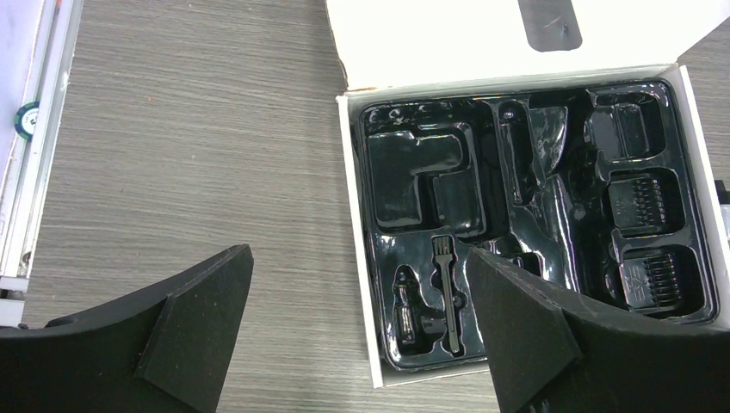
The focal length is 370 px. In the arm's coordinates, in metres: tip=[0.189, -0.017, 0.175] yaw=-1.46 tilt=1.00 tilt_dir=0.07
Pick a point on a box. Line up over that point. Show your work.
Box: at (422, 49)
Where the gripper would land: (348, 254)
Offset right in the picture ≈ 0.052 m
Offset up in the picture ≈ 0.149 m
Picture right, in the arm's axes = (cos(yaw), sin(yaw)) = (cos(-1.46), sin(-1.46)) = (0.111, -0.994)
Picture up, in the arm's axes = (-sin(yaw), cos(yaw)) = (0.994, 0.111)
Move = offset right × picture right + offset up × picture up = 0.052 × (0.111, -0.994) + 0.149 × (0.994, 0.111) = (0.154, -0.035) m
New position = tip + move = (0.189, -0.017) + (0.154, -0.035) = (0.343, -0.052) m
Length of the move = √(0.154² + (-0.035)²) = 0.158 m
Lined up to begin with (within 0.02 m)? 0.158 ≥ 0.02, so no
